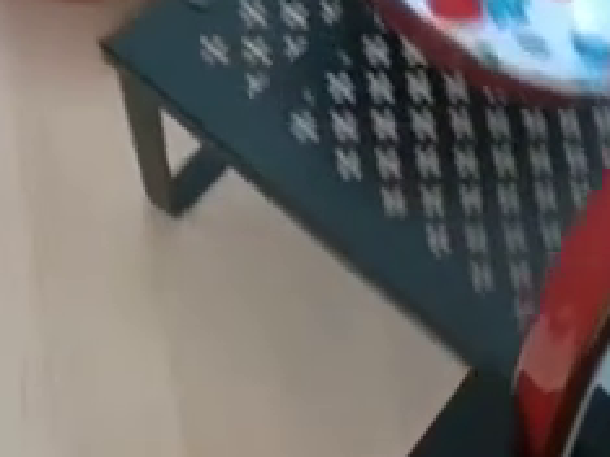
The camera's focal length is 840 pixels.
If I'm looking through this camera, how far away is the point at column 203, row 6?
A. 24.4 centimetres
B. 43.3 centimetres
A
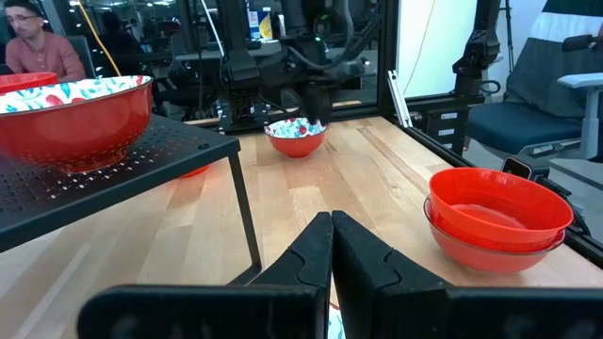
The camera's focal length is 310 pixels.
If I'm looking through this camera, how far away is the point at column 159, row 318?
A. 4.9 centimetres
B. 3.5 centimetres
B
